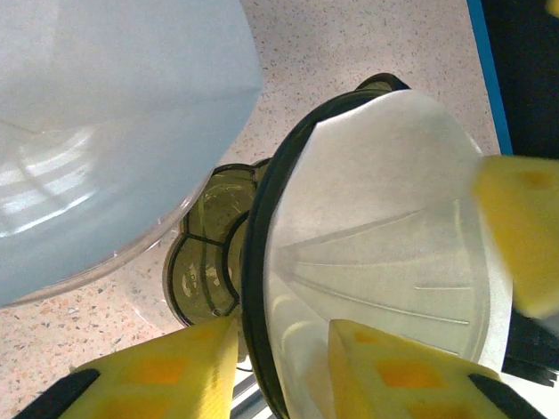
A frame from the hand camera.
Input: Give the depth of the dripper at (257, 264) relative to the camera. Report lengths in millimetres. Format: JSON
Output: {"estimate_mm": 73}
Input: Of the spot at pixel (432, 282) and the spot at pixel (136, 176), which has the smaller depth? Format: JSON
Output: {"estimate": "spot at pixel (136, 176)"}
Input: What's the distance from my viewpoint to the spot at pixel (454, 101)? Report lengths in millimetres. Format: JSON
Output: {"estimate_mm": 468}
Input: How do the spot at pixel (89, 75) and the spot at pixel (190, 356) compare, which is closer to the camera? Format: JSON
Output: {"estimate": "spot at pixel (190, 356)"}
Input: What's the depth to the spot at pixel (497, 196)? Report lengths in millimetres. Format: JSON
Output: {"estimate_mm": 86}
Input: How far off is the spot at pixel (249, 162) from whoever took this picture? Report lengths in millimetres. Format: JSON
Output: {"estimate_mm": 287}
